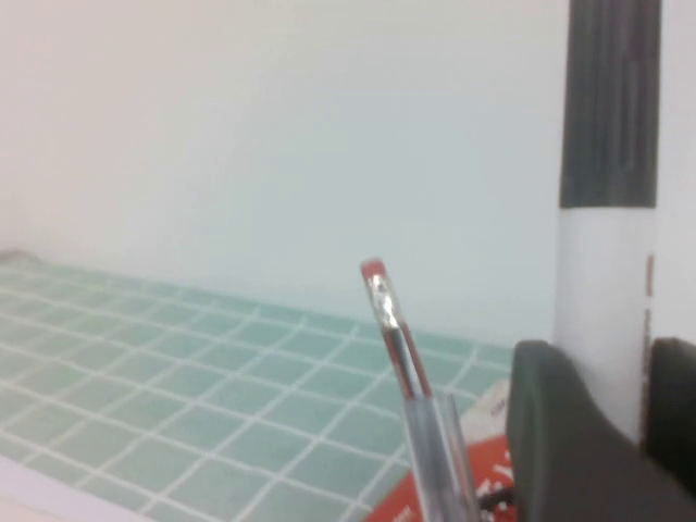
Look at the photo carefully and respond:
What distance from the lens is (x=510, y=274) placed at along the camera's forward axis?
0.449 meters

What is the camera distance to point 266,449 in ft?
1.254

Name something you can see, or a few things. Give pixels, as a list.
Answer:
- thin red-capped pen (394, 332)

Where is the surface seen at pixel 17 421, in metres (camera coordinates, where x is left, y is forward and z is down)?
(0.210, 0.434, 0.100)

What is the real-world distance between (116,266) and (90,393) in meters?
0.245

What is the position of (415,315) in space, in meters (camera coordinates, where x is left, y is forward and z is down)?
(-0.059, 0.505, 0.037)

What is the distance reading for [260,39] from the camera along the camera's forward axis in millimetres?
490

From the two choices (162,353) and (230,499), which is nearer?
(230,499)

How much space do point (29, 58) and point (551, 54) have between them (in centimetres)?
49.8

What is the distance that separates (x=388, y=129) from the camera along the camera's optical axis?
0.461 metres

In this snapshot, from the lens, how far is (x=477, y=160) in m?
0.434

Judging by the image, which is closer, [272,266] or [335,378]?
[335,378]

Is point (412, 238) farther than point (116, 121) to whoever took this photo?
No

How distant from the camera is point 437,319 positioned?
0.495m

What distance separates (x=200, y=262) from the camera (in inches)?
24.20

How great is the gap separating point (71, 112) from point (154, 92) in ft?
0.393

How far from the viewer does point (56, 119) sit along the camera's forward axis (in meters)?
0.651

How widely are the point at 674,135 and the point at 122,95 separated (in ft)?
1.468
